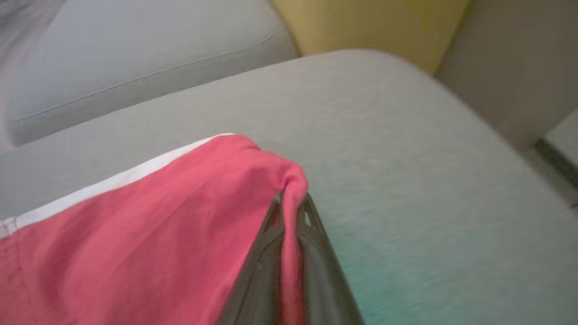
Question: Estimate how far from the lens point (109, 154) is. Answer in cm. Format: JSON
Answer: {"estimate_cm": 21.2}

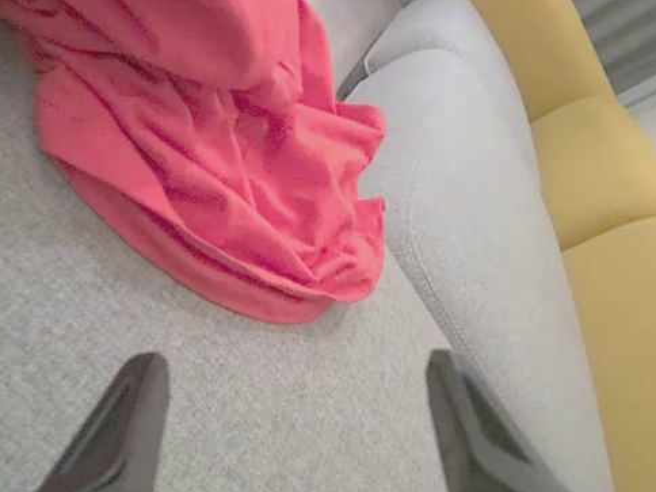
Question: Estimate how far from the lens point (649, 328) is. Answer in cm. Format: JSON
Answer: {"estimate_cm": 127.0}

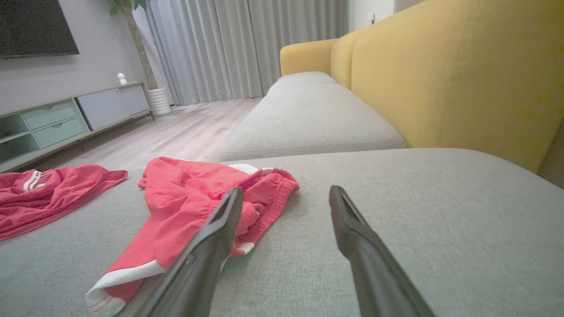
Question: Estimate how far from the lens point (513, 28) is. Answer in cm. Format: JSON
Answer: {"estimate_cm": 38.8}

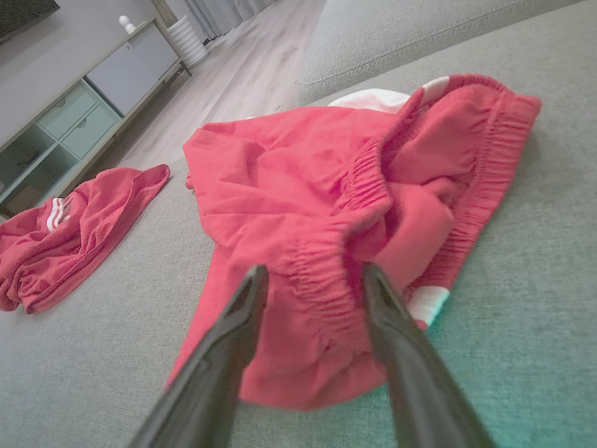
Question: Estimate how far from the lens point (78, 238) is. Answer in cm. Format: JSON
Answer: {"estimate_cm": 37.5}

